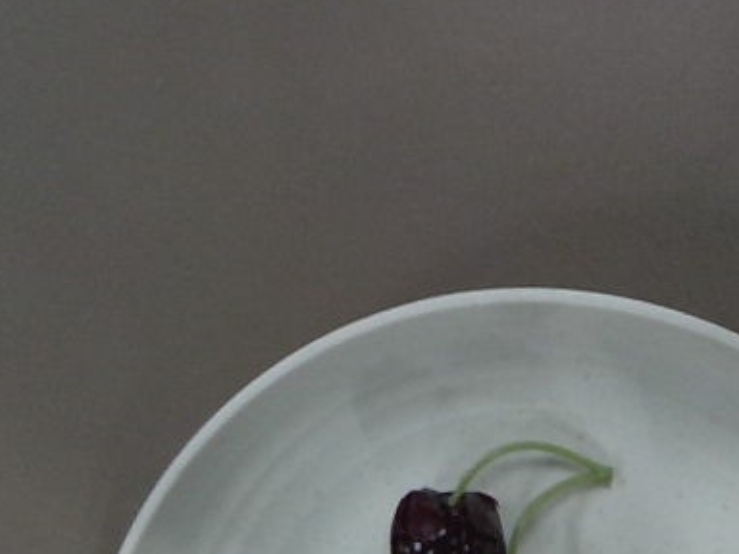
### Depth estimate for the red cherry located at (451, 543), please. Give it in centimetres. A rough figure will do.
20 cm

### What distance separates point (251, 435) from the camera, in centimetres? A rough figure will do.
20 cm

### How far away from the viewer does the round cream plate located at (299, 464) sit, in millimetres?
211 mm

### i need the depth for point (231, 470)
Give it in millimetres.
206 mm

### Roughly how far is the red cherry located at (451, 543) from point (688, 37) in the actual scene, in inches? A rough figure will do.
5 in

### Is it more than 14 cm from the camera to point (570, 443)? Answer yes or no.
yes

